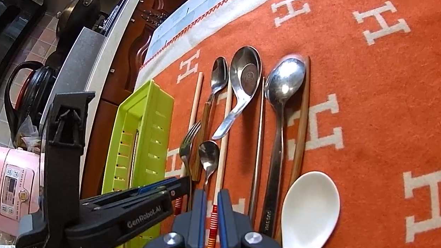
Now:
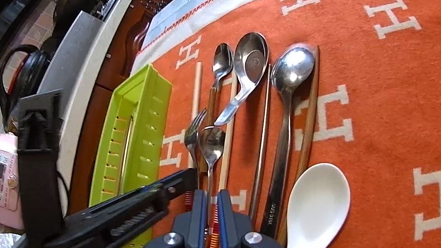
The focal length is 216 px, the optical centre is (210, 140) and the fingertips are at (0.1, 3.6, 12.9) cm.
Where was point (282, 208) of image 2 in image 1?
[276, 216]
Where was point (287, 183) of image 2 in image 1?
[281, 191]
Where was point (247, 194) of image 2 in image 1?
[245, 202]
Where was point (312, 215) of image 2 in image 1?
[304, 221]
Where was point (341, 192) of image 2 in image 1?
[332, 199]
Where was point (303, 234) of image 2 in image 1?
[297, 240]
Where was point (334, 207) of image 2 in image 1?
[325, 213]
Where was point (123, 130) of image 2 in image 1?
[129, 144]
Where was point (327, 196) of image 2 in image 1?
[318, 203]
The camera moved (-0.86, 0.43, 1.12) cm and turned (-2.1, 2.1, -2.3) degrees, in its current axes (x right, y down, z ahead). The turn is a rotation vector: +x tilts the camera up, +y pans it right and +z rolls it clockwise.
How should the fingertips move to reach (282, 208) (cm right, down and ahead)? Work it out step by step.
Same point in image 1: (276, 216)
Lens distortion: small
Without the rotation = (276, 216) rotated by (2.1, -2.1, 2.3) degrees = (264, 209)
Disparity in x = 264 - 282 = -18 px
Pixels from centre = 264 - 210 = 54 px
Depth = (focal length * move right - pixels from centre * move ahead) / disparity = (216 * (-0.86) - 54 * 1.12) / (-18) = (-185.76 - 60.48) / (-18) = -246.24 / (-18) = 13.7 cm
Right of the camera ≈ 4.9 cm
Down from the camera ≈ 4.7 cm
Offset = (right, down, depth) - fingertips = (4.9, 4.7, 13.7) - (0.1, 3.6, 12.9) = (4.8, 1.1, 0.8) cm
Between the fingers? maybe
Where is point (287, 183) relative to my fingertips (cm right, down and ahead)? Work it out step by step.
Same point in image 1: (281, 191)
Lens distortion: small
Without the rotation = (281, 191) rotated by (2.1, -2.1, 2.3) degrees = (270, 185)
Disparity in x = 270 - 287 = -17 px
Pixels from centre = 270 - 210 = 60 px
Depth = (focal length * move right - pixels from centre * move ahead) / disparity = (216 * (-0.86) - 60 * 1.12) / (-17) = (-185.76 - 67.2) / (-17) = -252.96 / (-17) = 14.9 cm
Right of the camera ≈ 5.7 cm
Down from the camera ≈ 3.2 cm
Offset = (right, down, depth) - fingertips = (5.7, 3.2, 14.9) - (0.1, 3.6, 12.9) = (5.6, -0.4, 2.0) cm
Between the fingers? no
